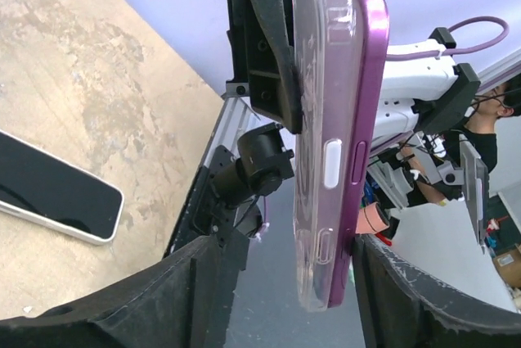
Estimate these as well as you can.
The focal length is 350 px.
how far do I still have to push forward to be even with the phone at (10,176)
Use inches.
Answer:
Around 5.5 in to go.
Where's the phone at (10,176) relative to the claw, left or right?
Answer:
Confirmed: left.
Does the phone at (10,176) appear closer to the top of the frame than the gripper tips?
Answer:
Yes.
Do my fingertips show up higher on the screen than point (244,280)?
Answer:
Yes.
